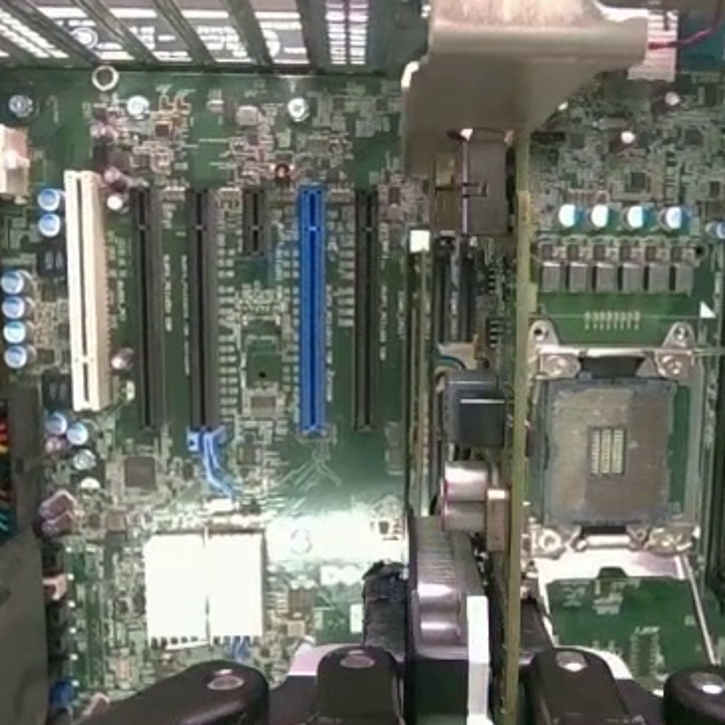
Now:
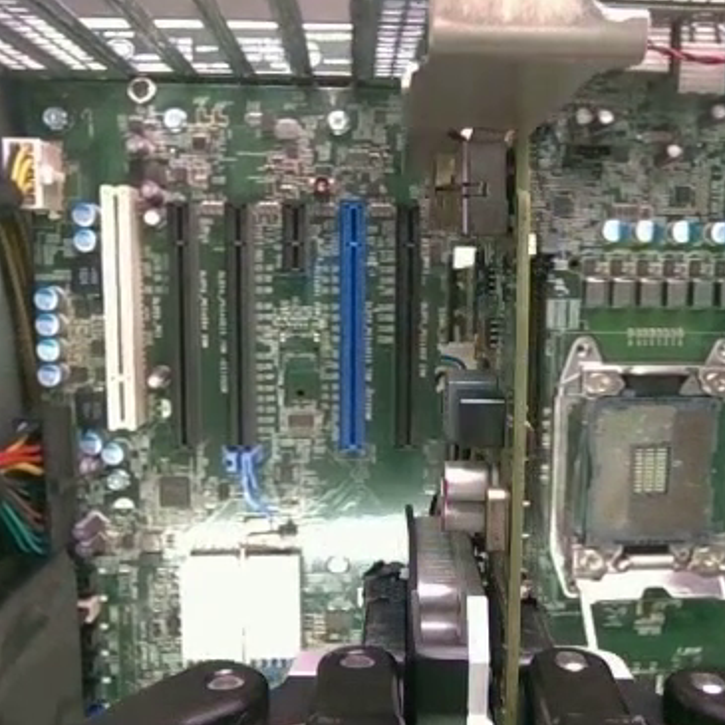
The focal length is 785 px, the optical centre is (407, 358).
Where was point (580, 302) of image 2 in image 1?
[538, 287]
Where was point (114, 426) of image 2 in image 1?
[79, 406]
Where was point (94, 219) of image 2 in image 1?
[59, 204]
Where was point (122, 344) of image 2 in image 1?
[86, 326]
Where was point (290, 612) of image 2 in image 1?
[253, 591]
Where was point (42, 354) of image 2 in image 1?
[9, 336]
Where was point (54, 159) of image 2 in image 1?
[19, 145]
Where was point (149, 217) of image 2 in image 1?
[112, 202]
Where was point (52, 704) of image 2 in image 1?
[15, 676]
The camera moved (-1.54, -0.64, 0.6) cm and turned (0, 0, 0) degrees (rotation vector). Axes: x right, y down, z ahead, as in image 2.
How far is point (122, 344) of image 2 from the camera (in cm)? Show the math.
In image 1: (86, 326)
Lens distortion: small
Without the rotation = (86, 326) rotated by (0, 0, 0) degrees = (86, 326)
Shift in x = 86 − 122 = -36 px
Pixels from centre = 86 − 407 = -321 px
Depth = (focal length × move right − pixels from centre × move ahead) / shift = (785 × (-1.54) − (-321) × 0.6) / (-36) = (-1208.9 − (-192.6)) / (-36) = -1016.3 / (-36) = 28.2 cm
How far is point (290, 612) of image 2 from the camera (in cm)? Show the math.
In image 1: (253, 591)
Lens distortion: small
Without the rotation = (253, 591) rotated by (0, 0, 0) degrees = (253, 591)
Shift in x = 253 − 290 = -37 px
Pixels from centre = 253 − 407 = -154 px
Depth = (focal length × move right − pixels from centre × move ahead) / shift = (785 × (-1.54) − (-154) × 0.6) / (-37) = (-1208.9 − (-92.4)) / (-37) = -1116.5 / (-37) = 30.2 cm
